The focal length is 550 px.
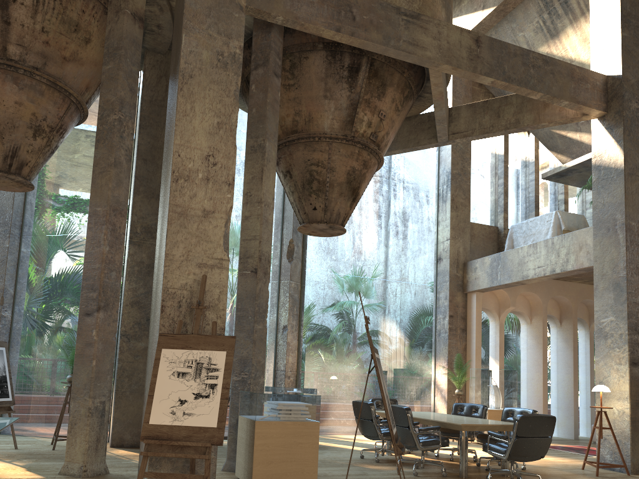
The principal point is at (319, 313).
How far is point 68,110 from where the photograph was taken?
7526 millimetres

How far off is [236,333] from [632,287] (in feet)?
19.8

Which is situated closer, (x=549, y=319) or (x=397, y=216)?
(x=549, y=319)

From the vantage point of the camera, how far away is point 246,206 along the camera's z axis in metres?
7.22

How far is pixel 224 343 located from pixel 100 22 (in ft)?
17.3

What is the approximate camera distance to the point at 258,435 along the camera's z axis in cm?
579

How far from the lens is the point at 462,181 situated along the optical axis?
13065 mm

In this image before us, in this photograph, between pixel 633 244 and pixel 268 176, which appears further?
pixel 633 244

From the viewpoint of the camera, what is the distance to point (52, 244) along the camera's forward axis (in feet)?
121

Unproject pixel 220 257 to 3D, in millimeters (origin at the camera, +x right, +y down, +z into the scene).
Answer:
(-976, -550, 5412)

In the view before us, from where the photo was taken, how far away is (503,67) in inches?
322

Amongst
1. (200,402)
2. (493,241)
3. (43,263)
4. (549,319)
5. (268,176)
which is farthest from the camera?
(549,319)

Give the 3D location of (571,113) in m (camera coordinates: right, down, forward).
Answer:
(4.21, -3.35, 9.17)

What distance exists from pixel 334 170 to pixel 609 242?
450 centimetres

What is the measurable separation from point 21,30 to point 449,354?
32.2 ft

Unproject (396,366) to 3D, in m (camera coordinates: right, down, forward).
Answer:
(7.08, 4.86, 50.40)

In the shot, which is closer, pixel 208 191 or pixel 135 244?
pixel 208 191

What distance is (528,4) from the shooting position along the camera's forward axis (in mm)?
11613

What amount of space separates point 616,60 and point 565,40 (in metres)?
3.02

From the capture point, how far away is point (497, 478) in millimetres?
7156

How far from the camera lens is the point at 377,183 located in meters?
55.5

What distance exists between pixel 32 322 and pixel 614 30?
35.5 metres

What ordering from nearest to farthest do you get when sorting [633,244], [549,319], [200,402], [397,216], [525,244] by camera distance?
[200,402], [633,244], [525,244], [549,319], [397,216]
